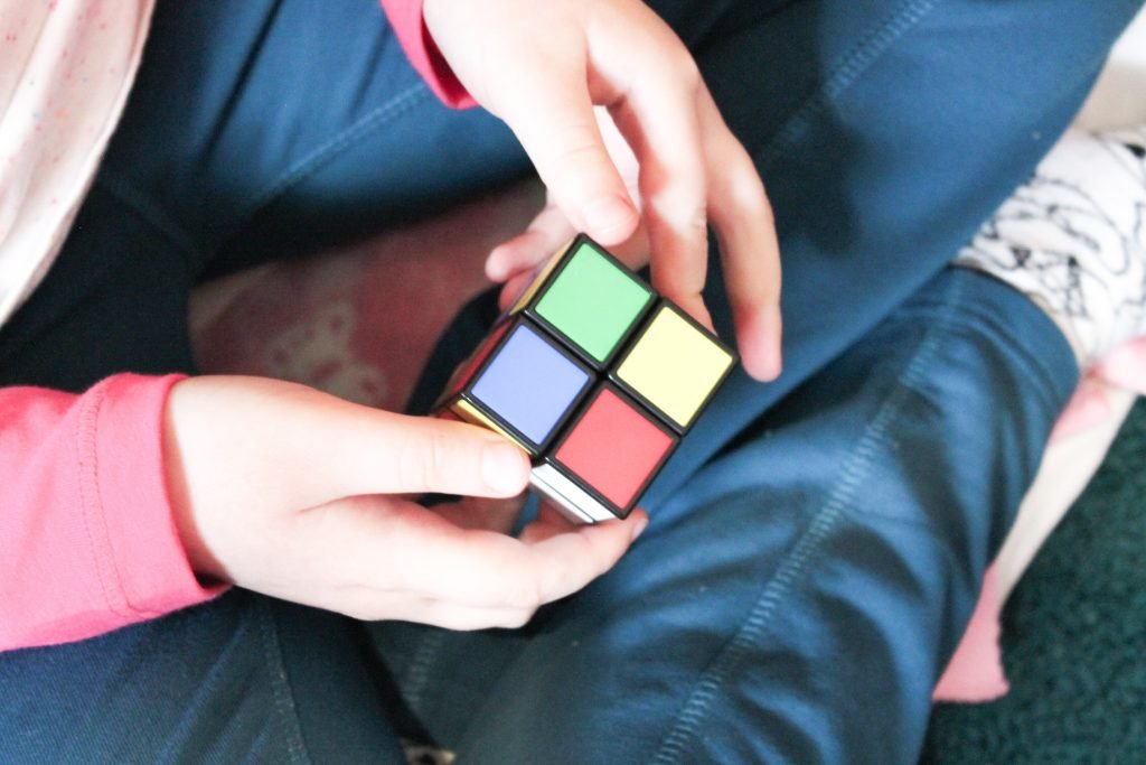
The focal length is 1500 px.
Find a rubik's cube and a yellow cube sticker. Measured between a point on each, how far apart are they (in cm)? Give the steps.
Rubik's cube: at (590, 381), depth ≈ 37.0 cm
Yellow cube sticker: at (674, 366), depth ≈ 37.4 cm
Offset across the image ≈ 2.1 cm
Depth offset = 37.4 - 37.0 = 0.4 cm
Total distance = √(offset across the image² + depth offset²) = √(2.1² + 0.4²) = 2.1 cm
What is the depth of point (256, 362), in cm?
51.9
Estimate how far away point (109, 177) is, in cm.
44.4
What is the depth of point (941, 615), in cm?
43.9
